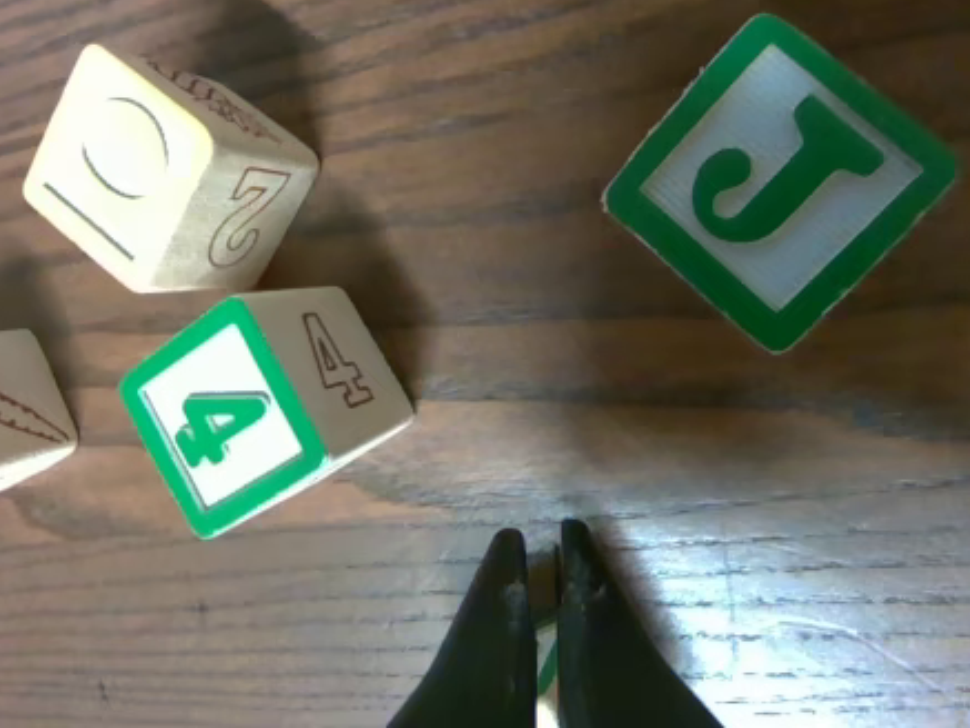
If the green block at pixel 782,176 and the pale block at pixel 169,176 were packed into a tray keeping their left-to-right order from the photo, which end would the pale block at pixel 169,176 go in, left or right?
left
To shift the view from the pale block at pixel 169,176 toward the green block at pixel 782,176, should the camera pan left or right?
right
